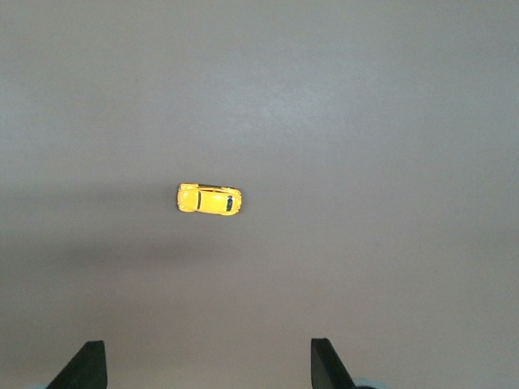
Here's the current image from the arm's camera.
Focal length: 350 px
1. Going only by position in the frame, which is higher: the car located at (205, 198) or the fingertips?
the car located at (205, 198)
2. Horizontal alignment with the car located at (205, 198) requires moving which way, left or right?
left
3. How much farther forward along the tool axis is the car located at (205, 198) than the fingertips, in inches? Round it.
16 in
